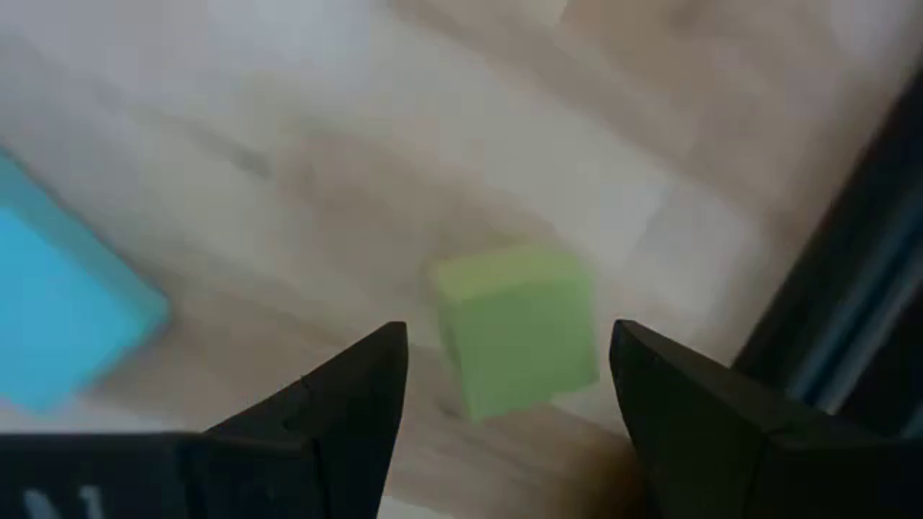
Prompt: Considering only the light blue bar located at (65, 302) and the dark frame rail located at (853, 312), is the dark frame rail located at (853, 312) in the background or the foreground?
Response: The background

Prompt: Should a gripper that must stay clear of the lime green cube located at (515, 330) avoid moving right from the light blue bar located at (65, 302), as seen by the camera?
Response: Yes

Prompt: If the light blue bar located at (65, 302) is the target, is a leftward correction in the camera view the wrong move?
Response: No

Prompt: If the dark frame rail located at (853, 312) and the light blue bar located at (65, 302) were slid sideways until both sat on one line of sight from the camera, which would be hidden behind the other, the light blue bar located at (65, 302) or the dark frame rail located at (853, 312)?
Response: The dark frame rail

